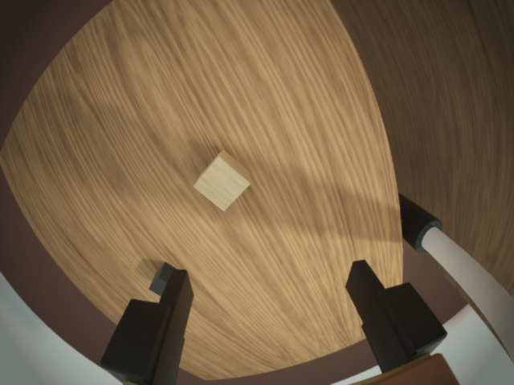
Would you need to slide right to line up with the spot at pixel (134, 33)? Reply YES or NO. NO
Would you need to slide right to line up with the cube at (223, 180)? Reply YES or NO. NO
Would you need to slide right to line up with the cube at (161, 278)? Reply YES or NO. NO
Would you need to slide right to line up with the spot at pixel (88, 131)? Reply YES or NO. NO
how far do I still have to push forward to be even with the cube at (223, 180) 6.1 inches
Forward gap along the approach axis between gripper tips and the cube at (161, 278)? 6.5 inches
